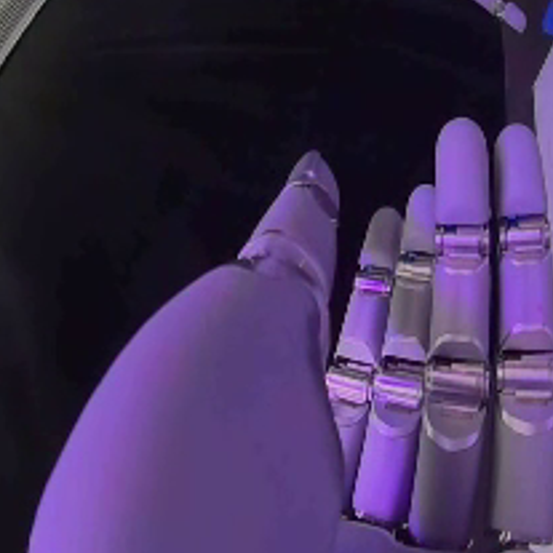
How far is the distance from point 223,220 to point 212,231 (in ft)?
0.08

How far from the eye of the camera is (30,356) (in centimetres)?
61.9

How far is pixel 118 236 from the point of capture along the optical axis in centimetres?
66.2

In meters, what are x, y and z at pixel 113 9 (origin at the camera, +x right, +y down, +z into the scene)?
(-0.523, -0.694, 0.983)

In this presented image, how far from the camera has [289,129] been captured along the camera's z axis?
2.154ft

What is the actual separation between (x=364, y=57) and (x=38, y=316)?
790 millimetres

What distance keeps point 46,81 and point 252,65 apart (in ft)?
2.29

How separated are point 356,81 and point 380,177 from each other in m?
0.19

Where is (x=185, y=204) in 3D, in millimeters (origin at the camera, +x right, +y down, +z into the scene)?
(-167, -107, 650)

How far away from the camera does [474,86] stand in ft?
2.01

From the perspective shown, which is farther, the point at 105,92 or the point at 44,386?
the point at 105,92

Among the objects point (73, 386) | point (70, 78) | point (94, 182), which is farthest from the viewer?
point (70, 78)

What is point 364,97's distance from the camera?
0.65 m

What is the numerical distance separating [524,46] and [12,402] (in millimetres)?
958

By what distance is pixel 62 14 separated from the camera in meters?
1.08

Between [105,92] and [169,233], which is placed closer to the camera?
[169,233]

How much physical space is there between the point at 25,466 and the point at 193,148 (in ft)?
1.95

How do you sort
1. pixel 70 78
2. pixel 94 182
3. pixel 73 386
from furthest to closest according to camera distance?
1. pixel 70 78
2. pixel 94 182
3. pixel 73 386

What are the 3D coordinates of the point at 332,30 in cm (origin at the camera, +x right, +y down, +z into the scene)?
(12.1, -43.6, 72.6)

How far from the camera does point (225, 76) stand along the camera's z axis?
29.20 inches

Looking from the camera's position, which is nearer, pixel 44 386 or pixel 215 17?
pixel 44 386

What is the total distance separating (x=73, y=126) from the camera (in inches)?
32.09

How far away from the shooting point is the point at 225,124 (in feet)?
2.28
